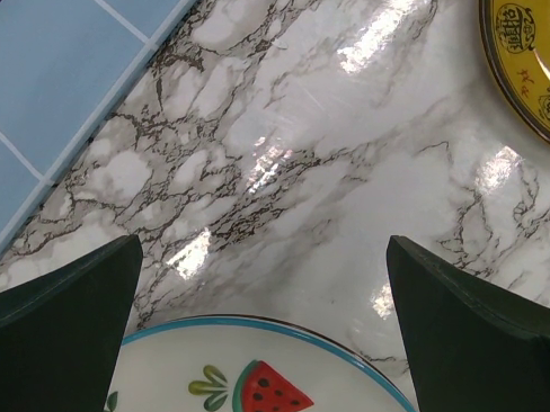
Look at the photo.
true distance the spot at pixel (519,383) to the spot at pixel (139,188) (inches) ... 7
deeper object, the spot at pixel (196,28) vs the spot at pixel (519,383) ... spot at pixel (196,28)
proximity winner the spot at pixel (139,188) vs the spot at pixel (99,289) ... spot at pixel (99,289)
